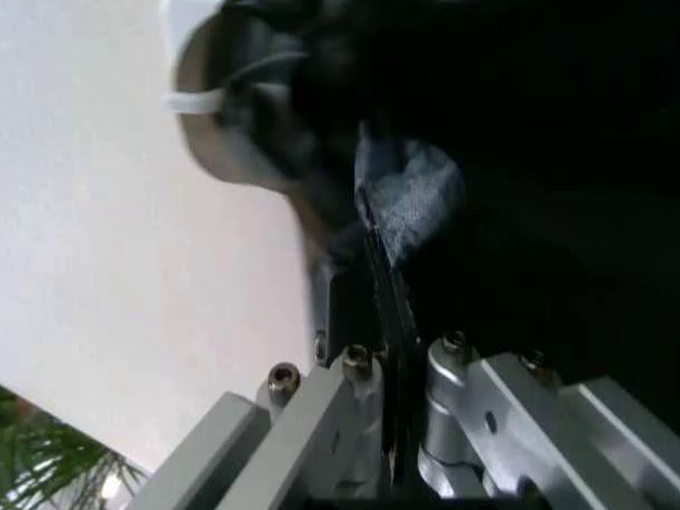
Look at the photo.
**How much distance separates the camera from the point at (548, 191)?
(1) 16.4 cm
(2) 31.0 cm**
(1) 16.4 cm

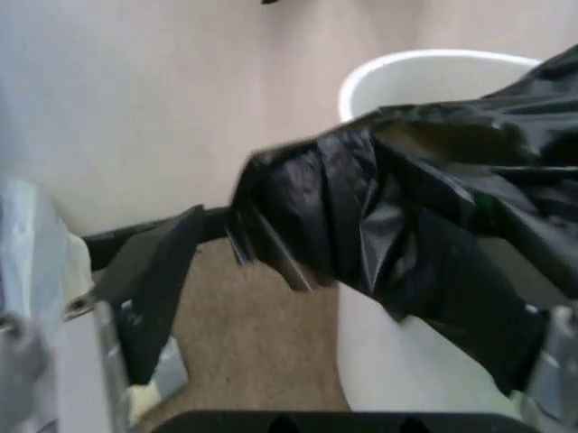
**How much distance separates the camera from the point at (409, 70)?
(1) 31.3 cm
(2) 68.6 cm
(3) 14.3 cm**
(1) 31.3 cm

